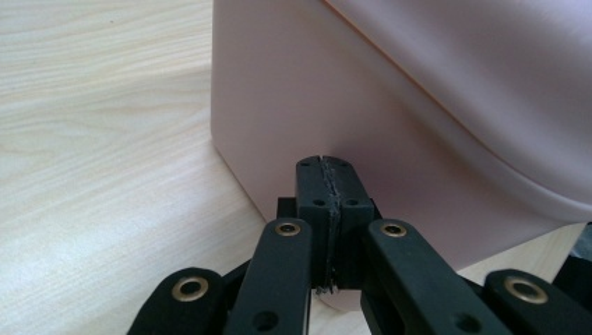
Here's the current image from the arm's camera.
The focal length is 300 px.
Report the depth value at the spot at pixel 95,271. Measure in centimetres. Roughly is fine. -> 14cm
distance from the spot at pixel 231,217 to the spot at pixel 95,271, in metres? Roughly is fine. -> 0.07m
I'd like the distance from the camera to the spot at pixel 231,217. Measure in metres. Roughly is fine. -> 0.18m
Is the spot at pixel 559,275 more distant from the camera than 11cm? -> yes
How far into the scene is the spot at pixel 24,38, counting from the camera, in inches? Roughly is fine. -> 9in
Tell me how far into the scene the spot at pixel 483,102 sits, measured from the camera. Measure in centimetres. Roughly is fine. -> 6cm
